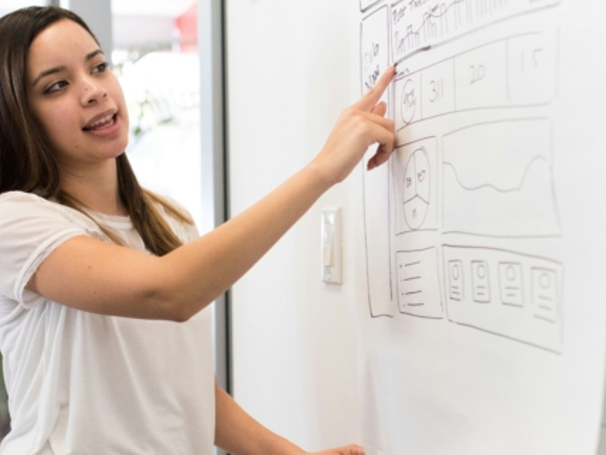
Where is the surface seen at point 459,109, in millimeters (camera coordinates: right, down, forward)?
(152, -114, 802)

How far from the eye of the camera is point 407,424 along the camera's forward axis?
0.93 metres

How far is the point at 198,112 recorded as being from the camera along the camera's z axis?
1.85 metres

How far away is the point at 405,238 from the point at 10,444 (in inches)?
23.2

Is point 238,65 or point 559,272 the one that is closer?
point 559,272

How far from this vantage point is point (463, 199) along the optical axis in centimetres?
80

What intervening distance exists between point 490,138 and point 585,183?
15 cm

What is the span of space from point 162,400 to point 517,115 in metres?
0.65

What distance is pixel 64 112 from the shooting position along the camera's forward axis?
1.06 metres

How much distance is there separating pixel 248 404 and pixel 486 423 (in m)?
0.87

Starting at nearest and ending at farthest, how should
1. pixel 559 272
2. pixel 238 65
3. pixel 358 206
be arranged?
1. pixel 559 272
2. pixel 358 206
3. pixel 238 65

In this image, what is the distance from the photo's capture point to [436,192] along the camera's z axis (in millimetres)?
855

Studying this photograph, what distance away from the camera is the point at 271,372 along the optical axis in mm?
1461

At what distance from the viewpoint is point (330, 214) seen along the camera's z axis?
117cm

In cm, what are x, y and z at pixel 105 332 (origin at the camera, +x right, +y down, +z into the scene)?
(-25, 13, 107)

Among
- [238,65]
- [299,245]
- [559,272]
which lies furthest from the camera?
[238,65]

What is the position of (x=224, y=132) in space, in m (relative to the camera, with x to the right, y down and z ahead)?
(-0.16, -0.19, 1.68)

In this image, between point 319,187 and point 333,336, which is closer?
point 319,187

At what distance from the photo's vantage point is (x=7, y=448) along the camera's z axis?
109 centimetres

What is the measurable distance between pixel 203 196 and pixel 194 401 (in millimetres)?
671

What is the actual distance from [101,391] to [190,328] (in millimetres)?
156

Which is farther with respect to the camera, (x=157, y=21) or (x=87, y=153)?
(x=157, y=21)

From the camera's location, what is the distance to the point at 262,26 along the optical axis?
1.44 m
